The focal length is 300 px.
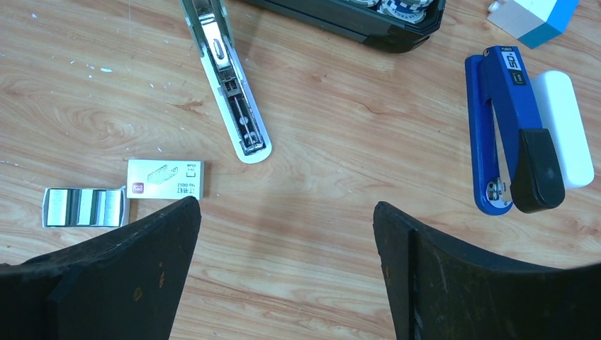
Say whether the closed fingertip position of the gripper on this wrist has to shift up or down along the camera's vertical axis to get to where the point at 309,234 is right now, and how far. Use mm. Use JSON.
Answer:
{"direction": "down", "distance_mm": 38}

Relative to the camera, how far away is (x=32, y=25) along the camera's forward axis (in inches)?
9.61

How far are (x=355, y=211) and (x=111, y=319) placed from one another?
21.3 cm

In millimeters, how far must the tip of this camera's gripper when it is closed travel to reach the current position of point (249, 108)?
113

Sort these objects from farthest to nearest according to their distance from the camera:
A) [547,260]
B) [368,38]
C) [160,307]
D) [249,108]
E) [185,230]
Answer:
[547,260] > [368,38] > [249,108] > [185,230] > [160,307]

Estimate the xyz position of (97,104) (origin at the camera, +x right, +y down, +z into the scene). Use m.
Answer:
(-0.163, -0.052, 0.246)

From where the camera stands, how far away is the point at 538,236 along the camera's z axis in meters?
0.290

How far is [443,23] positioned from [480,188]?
0.163 meters

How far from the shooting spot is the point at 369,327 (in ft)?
0.855

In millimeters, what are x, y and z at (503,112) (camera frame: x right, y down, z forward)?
(175, -47, 255)

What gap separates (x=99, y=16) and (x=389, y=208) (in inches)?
10.99

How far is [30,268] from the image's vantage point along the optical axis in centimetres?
6.2

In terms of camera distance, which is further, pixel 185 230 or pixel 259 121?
pixel 259 121

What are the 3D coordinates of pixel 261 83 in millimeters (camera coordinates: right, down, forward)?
(-32, -74, 265)

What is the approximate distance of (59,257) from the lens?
7.6 cm

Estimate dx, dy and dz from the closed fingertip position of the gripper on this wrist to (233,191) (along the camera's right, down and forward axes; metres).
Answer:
(-0.048, 0.002, 0.106)

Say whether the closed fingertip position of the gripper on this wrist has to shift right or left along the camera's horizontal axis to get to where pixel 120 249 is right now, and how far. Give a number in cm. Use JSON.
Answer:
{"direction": "left", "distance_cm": 4.3}

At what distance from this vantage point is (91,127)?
244mm

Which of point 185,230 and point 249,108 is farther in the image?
point 249,108

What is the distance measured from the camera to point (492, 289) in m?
0.057

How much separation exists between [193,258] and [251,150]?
10.0 centimetres

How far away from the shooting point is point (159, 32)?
25.7 cm

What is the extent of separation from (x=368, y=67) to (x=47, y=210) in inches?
11.22

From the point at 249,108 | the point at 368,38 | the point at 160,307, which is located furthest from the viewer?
the point at 368,38

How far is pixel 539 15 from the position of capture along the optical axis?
0.273m

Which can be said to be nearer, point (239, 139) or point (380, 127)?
point (239, 139)

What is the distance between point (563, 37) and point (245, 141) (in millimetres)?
344
